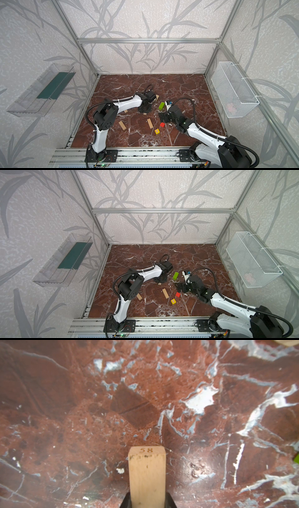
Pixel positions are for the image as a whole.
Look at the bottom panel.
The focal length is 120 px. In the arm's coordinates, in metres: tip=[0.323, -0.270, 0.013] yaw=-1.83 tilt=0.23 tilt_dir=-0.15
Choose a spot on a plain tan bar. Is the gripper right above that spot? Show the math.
Plain tan bar: pixel (147, 471)
Spot straight below the gripper: (149, 500)
Offset right in the picture ≈ -0.002 m
Offset up in the picture ≈ 0.031 m
Picture right, in the arm's axes = (cos(yaw), sin(yaw)) = (cos(-1.83), sin(-1.83)) = (-0.256, -0.967)
Picture up, in the arm's axes = (-sin(yaw), cos(yaw)) = (0.967, -0.256)
Move = offset right × picture right + offset up × picture up = -0.002 × (-0.256, -0.967) + 0.031 × (0.967, -0.256) = (0.030, -0.006) m
New position = tip + move = (0.323, -0.270) + (0.030, -0.006) = (0.353, -0.276) m
Length of the move = √(0.030² + (-0.006)²) = 0.031 m
Lined up (within 0.02 m)? 0.031 ≥ 0.02, so no
